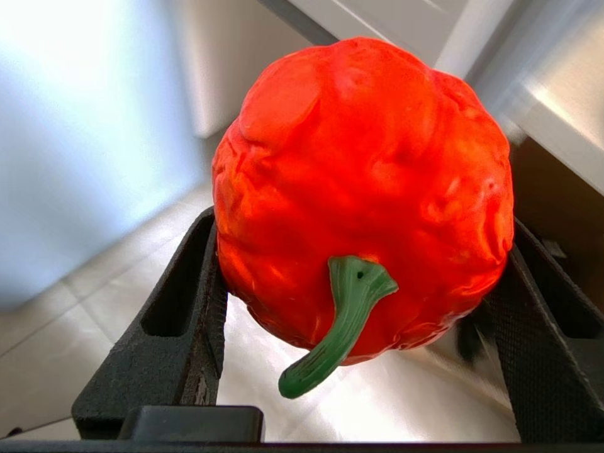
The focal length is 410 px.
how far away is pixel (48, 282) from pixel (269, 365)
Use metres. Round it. 0.58
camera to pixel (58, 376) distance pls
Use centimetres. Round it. 104
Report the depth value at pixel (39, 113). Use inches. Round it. 27
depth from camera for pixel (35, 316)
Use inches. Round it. 43
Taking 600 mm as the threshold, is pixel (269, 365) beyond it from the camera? Yes.
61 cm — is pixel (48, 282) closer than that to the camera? No.
